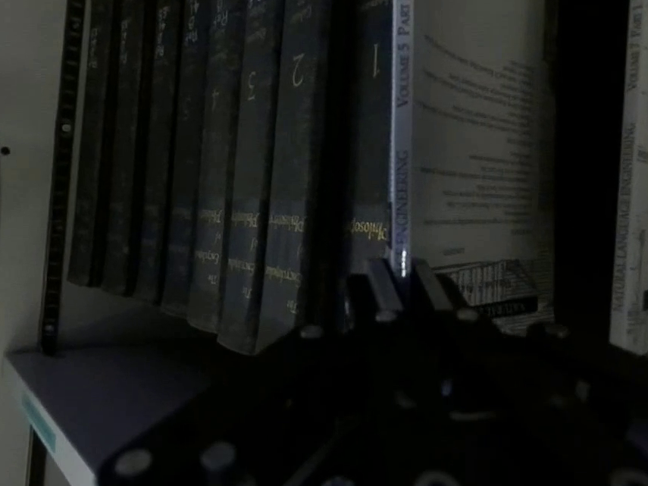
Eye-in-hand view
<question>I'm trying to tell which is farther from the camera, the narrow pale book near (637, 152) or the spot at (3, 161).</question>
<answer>It would be the spot at (3, 161).</answer>
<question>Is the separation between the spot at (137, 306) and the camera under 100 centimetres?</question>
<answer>Yes.</answer>
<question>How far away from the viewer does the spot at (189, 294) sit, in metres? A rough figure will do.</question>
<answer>Looks like 0.36 metres.</answer>
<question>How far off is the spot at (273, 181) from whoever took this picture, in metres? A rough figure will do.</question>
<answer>The camera is 0.28 metres from the spot at (273, 181).</answer>
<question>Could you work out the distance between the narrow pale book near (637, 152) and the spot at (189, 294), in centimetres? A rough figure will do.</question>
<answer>About 28 centimetres.</answer>
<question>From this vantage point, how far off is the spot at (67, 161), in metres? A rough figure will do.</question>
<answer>Around 0.49 metres.</answer>
